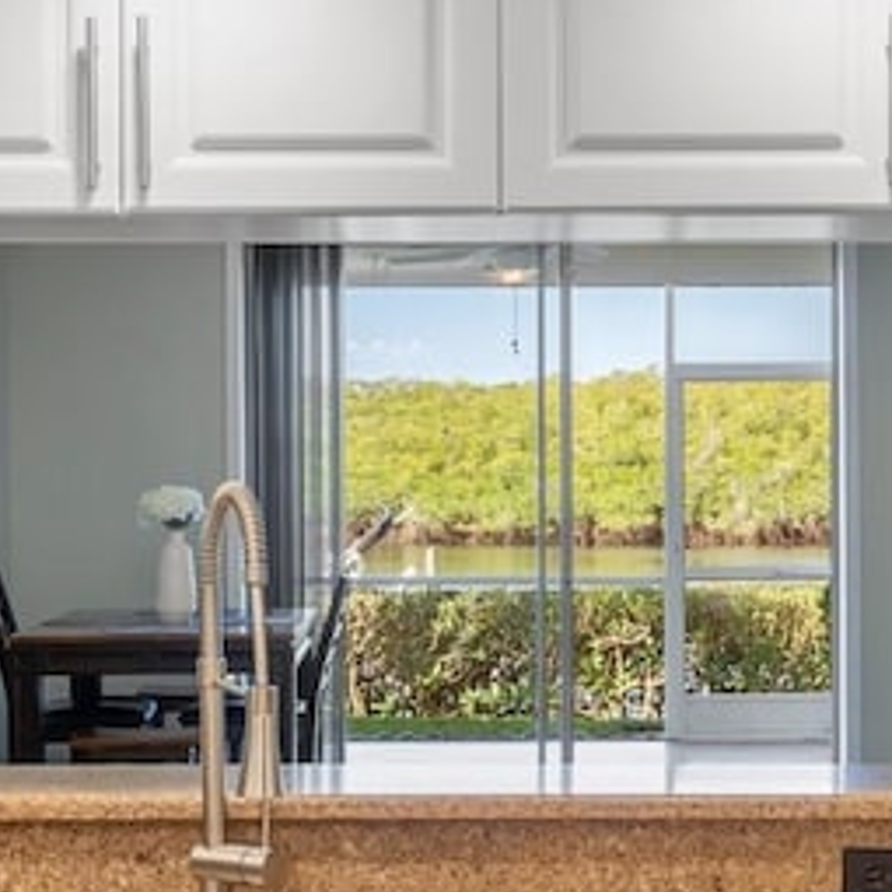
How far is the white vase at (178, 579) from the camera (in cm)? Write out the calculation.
Edge pixels: (176, 528), (175, 619)
Real span ≈ 30.9 cm
Apparent span = √((176 − 175)² + (619 − 528)²) = 91 px
Focal length ≈ 1760 px
Distance = focal length × real span / apparent span = 1760 × 30.9 / 91 = 597.6 cm
